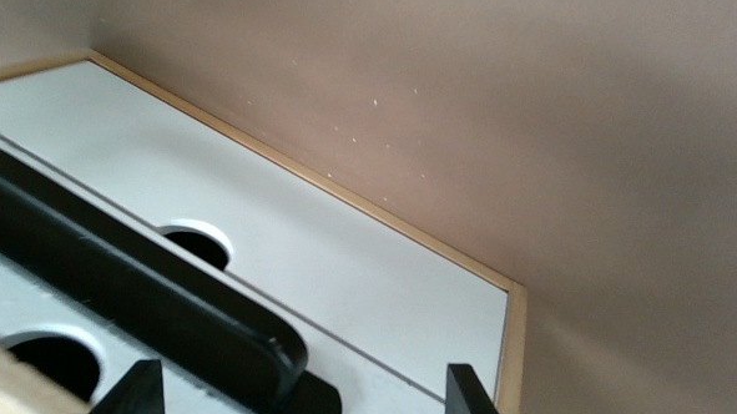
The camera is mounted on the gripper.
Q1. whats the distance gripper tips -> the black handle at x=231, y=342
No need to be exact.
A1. approximately 2 in

